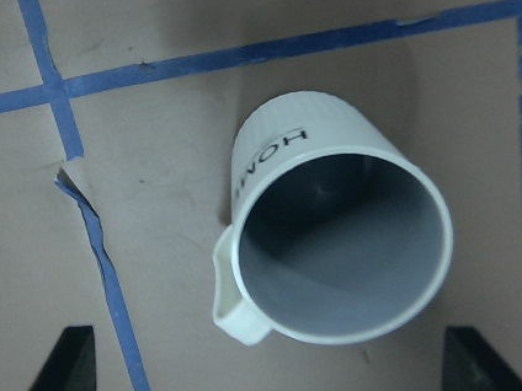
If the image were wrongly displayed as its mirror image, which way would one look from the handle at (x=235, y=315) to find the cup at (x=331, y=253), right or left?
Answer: Left
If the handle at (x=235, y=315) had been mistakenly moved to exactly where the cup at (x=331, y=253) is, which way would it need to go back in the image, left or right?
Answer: Left
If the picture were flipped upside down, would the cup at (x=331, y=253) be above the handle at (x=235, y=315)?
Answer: No
